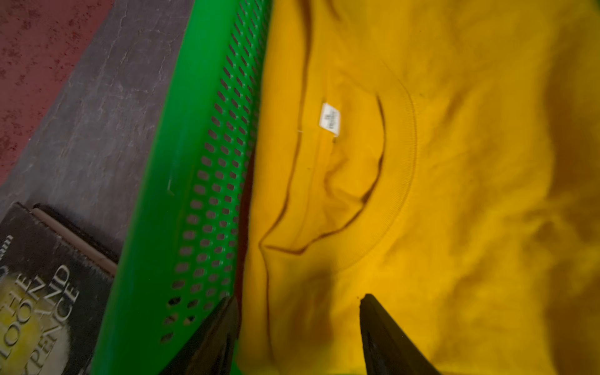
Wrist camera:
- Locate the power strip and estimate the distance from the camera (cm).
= can't see any power strip
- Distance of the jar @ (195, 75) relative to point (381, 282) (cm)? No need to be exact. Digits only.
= not in view
